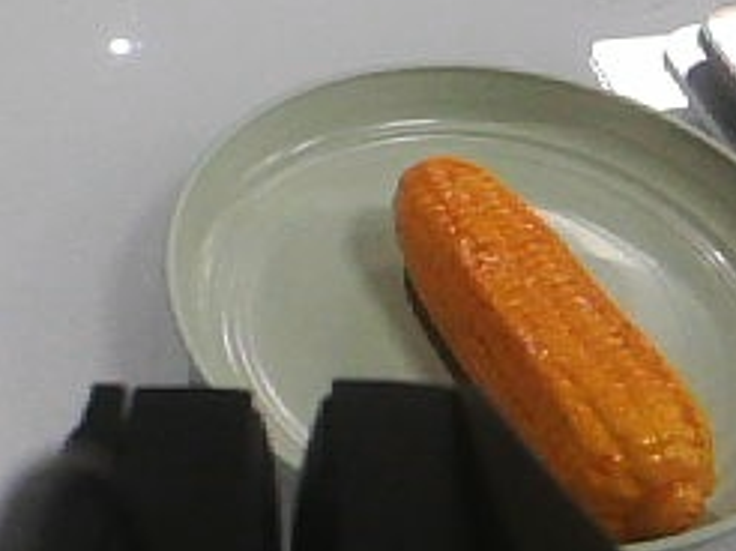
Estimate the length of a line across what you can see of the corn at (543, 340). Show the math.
Actual size ≈ 12.9 cm
Edge pixels: (402, 178), (699, 519)
Size in the image = √((699 − 402)² + (519 − 178)²) = 452 px
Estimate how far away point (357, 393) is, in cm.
10.9
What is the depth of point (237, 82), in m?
0.526
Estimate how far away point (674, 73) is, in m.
0.529
